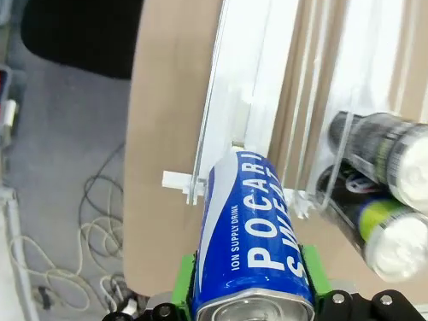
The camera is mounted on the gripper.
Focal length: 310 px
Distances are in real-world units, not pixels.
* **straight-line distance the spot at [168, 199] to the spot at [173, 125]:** 8.1 cm
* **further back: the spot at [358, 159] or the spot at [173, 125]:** the spot at [173, 125]
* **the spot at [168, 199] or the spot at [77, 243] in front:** the spot at [168, 199]
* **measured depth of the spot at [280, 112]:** 30.6 cm
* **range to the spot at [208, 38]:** 28.8 cm
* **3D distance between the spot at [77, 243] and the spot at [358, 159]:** 144.4 cm
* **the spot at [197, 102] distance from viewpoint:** 30.6 cm
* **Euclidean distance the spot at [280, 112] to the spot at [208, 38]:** 10.4 cm
